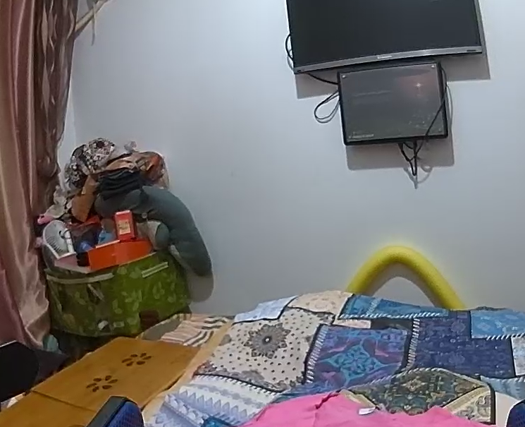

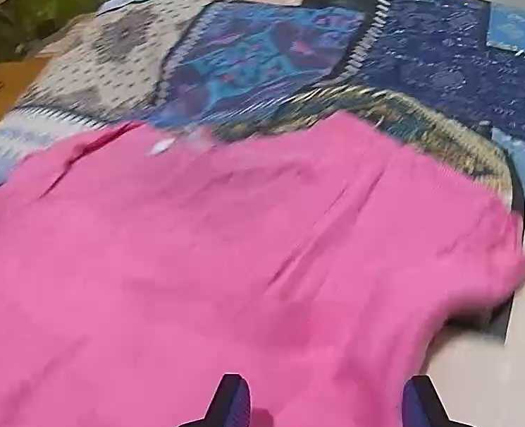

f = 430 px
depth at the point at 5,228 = 0.22 meters.
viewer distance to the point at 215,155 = 0.24 meters.
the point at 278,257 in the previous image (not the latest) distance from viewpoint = 1.89 meters.
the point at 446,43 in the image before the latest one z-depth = 1.41 meters.
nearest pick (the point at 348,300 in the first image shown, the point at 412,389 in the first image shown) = The point at 412,389 in the first image shown.
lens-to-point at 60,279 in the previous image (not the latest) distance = 1.85 meters.
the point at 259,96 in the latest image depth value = 0.38 meters.
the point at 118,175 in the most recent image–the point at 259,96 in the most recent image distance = 0.18 meters.
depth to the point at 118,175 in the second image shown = 0.24 meters.
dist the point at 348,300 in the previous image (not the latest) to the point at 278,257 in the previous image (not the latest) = 0.84 meters.
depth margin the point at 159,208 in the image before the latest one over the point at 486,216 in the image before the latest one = 0.38 meters.
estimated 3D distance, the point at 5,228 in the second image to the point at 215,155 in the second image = 0.13 meters.
